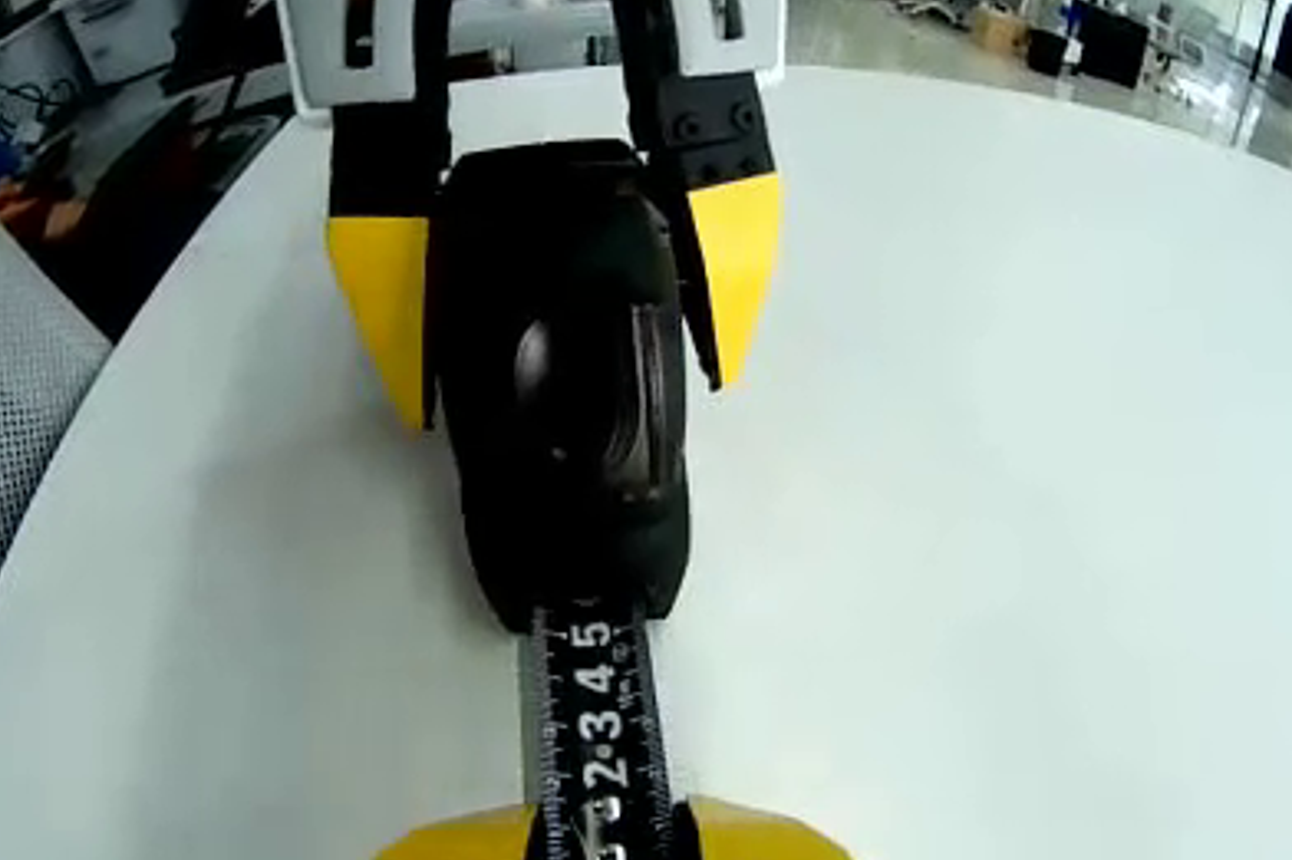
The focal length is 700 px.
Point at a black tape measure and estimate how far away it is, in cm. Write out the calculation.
Position in the image: (601, 726)
Opposite edges: (537, 753), (662, 744)
Size in the image = sqrt((662 - 537)^2 + (753 - 744)^2) = 125 px
Real size ≈ 2.3 cm
Distance from the camera = focal length * real size / size in the image = 700 * 2.3 / 125 = 12.9 cm
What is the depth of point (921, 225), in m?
0.268
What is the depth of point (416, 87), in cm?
11.3
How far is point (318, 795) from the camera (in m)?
0.128
